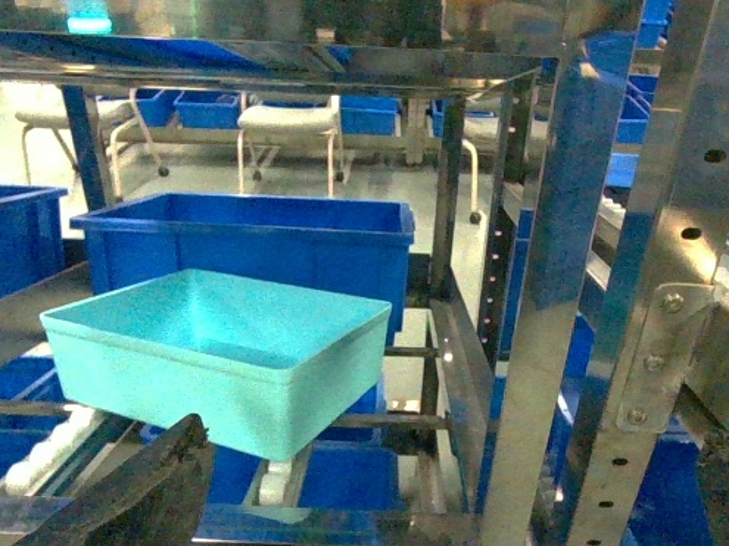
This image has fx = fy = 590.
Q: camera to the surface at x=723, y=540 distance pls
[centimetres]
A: That's 8.8 centimetres.
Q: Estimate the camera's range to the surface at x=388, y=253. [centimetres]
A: That's 84.3 centimetres.
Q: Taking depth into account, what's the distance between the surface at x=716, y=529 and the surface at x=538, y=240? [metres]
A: That's roughly 0.261 metres.
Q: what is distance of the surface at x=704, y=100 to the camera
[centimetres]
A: It's about 33.3 centimetres away.
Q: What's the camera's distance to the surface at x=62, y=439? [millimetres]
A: 618 millimetres.
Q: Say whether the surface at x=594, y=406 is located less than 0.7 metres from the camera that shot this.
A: yes
